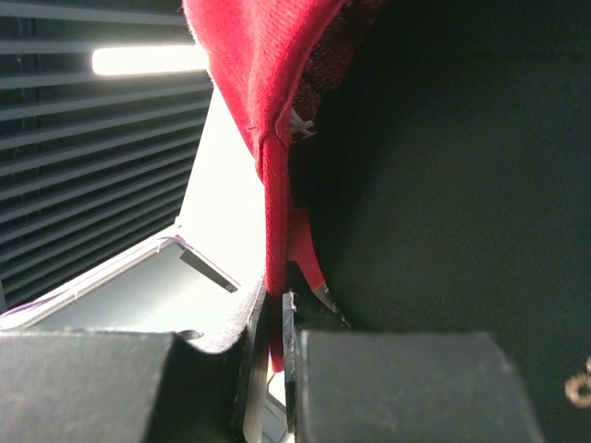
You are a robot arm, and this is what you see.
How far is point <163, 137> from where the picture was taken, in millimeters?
Point <163, 137> sits about 2661 mm away.
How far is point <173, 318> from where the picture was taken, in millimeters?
Point <173, 318> sits about 2961 mm away.
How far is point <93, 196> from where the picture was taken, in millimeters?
Point <93, 196> sits about 2415 mm away.
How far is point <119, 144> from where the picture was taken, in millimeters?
Point <119, 144> sits about 2245 mm away.
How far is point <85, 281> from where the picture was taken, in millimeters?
Point <85, 281> sits about 838 mm away.
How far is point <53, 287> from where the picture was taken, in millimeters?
Point <53, 287> sits about 2572 mm away.
